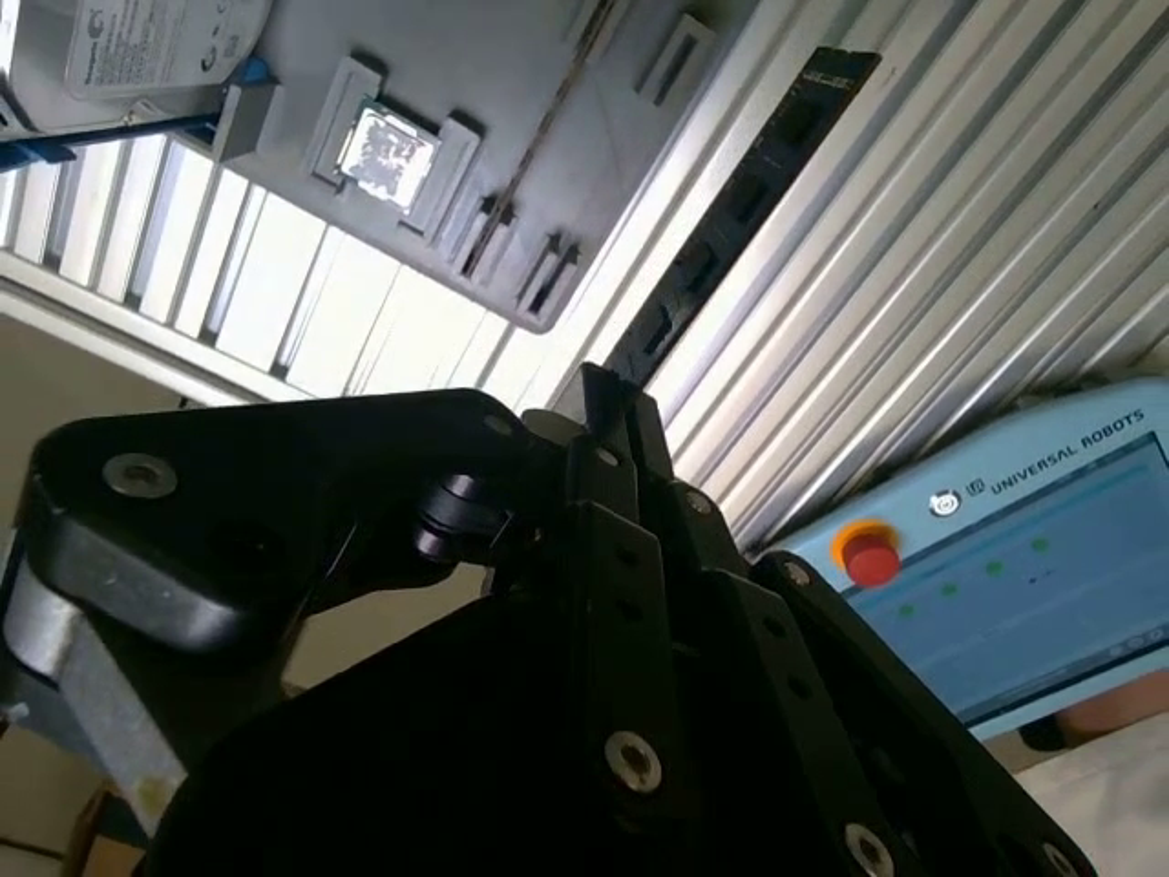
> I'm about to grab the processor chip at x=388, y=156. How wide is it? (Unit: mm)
36
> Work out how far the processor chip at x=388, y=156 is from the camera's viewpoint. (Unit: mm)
317
